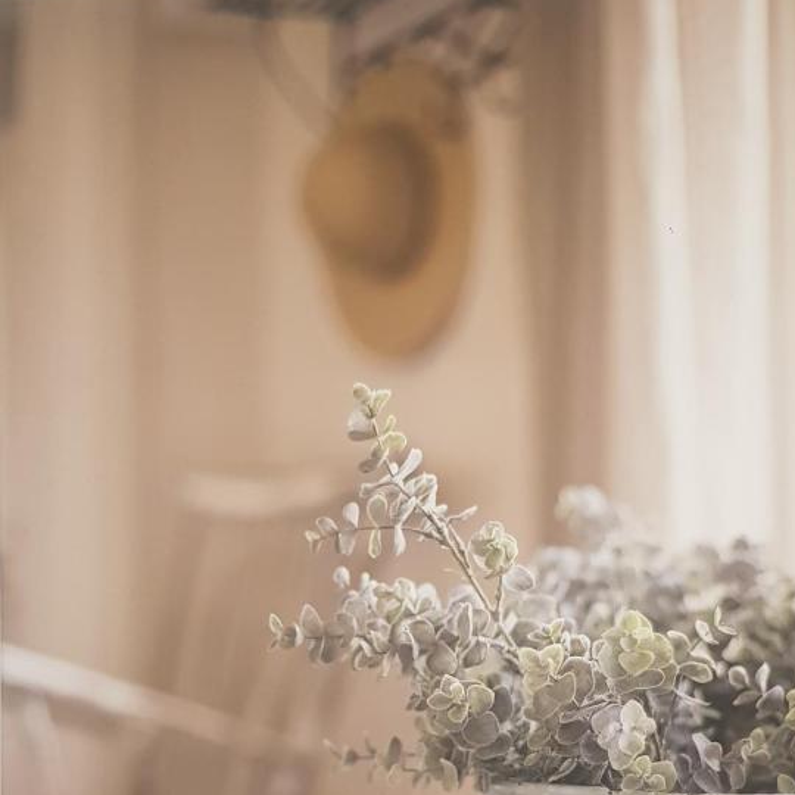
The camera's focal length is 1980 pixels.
the straw hat on wall span: 1.2 ft
